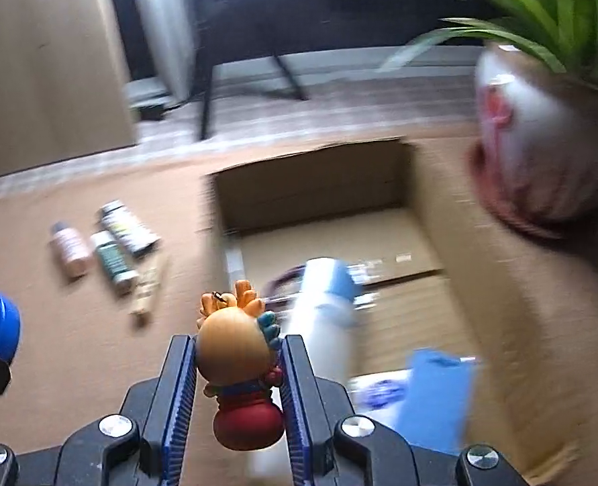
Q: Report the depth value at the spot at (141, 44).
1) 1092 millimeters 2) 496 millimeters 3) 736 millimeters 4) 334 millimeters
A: 2
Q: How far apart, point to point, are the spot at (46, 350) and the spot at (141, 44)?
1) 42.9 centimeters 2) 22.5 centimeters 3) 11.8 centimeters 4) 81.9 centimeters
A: 1
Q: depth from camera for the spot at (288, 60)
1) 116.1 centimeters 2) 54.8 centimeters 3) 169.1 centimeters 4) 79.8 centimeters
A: 2
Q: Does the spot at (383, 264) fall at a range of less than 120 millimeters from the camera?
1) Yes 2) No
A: 2
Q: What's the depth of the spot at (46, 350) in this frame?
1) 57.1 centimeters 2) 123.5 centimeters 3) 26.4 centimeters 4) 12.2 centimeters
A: 3
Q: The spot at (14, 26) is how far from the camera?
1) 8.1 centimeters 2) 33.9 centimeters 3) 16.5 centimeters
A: 2
